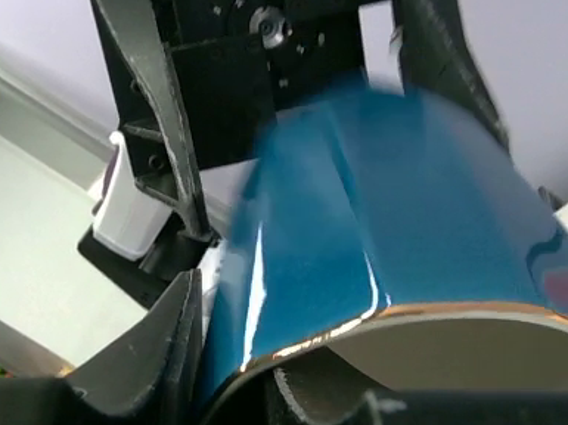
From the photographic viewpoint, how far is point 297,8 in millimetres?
219

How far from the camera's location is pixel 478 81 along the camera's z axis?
0.566 feet

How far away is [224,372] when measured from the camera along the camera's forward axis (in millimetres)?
95

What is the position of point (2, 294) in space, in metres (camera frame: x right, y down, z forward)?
(-1.160, 0.339, 2.287)

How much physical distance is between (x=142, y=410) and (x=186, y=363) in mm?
30

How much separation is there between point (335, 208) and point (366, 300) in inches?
1.19

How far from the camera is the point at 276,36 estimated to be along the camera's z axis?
0.232 metres

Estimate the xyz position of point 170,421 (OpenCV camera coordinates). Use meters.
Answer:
(-0.015, 0.027, 0.074)

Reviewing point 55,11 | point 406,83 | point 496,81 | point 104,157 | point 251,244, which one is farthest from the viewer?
point 104,157

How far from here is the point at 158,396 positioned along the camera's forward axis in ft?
0.244

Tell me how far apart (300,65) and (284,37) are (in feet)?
0.043

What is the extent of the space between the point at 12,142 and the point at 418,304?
3.035 m

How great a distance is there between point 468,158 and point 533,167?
636 millimetres

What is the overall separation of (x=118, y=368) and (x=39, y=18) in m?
0.760

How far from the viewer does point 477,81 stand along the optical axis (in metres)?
0.172

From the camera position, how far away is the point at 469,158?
0.133m

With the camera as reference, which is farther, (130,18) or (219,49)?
(219,49)

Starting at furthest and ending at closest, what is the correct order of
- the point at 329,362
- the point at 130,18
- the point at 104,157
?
the point at 104,157 → the point at 130,18 → the point at 329,362

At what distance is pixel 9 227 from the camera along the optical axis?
2.474 metres

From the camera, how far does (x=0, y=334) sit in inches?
89.66

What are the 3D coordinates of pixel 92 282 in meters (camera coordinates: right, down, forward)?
(-0.854, 0.312, 2.517)

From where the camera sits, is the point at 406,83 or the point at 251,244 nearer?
the point at 251,244
